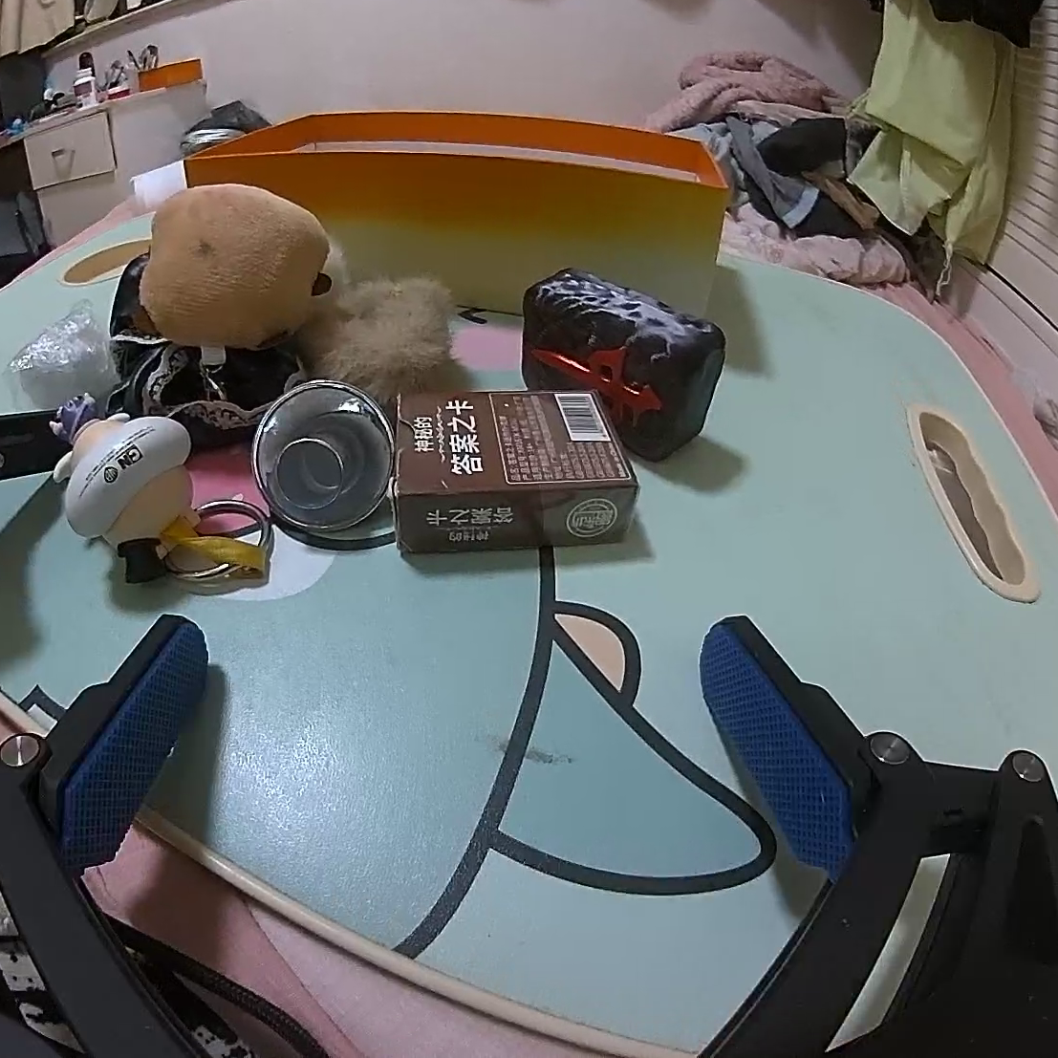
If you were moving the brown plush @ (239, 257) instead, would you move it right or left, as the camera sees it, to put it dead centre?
Right.
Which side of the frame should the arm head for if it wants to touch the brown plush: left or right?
Left.
